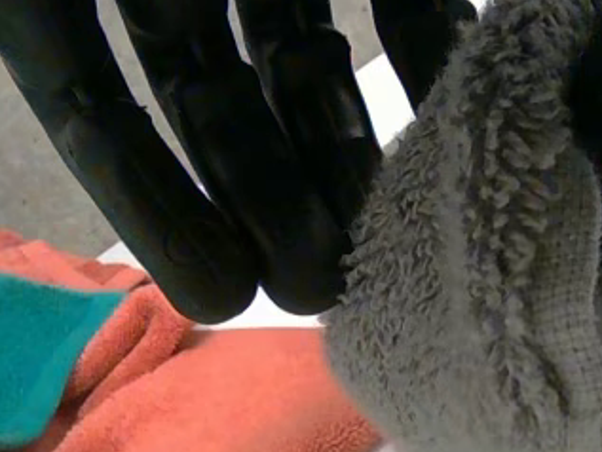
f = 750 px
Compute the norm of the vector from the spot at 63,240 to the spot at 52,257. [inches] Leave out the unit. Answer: 7.4
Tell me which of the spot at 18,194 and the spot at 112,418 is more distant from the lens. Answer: spot at 18,194
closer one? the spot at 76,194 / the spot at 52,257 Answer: spot at 52,257
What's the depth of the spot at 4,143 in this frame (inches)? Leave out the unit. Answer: 23.8
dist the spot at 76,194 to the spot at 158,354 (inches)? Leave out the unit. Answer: 12.1
